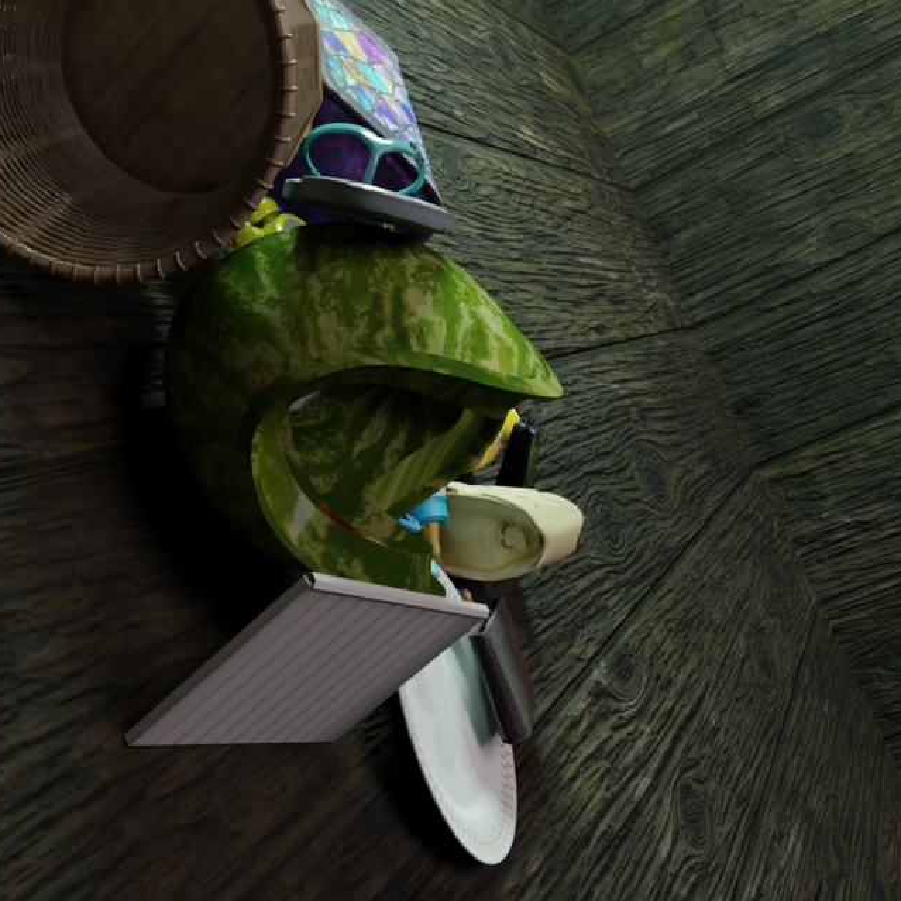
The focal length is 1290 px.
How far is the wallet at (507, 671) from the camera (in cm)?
109.2
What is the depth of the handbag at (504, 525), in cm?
114.7
